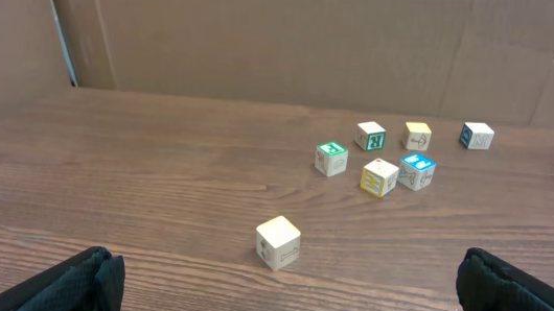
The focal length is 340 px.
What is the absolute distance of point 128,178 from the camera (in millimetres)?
417

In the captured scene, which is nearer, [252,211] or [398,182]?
[252,211]

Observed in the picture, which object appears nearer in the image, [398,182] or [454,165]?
[398,182]

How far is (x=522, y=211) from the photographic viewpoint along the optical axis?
378 mm

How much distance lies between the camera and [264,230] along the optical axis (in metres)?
0.303

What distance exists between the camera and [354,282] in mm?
294

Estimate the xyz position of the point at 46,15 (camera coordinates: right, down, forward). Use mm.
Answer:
(-441, -269, 637)

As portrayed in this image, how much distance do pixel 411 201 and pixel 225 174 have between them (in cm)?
22.4

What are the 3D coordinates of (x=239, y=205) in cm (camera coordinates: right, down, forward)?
(-4.1, 5.5, 37.8)

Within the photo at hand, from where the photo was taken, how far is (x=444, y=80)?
0.563 meters

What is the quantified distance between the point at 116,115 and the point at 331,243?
0.432 meters

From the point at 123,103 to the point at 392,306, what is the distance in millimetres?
550

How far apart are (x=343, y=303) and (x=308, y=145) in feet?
0.845

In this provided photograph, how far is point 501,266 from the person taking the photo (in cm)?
7.9

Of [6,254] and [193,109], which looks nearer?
[6,254]

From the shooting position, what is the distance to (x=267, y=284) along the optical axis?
29.1 cm

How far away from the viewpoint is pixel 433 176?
434 millimetres

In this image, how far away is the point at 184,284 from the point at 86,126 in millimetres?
368

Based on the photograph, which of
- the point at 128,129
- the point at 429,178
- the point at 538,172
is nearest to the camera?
the point at 429,178

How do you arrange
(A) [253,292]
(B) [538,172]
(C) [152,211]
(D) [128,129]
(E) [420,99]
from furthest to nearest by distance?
(E) [420,99]
(D) [128,129]
(B) [538,172]
(C) [152,211]
(A) [253,292]

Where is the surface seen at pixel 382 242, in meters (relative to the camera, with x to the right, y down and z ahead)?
(0.103, 0.086, 0.335)

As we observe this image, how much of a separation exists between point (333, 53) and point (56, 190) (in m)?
0.455

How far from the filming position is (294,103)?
642mm
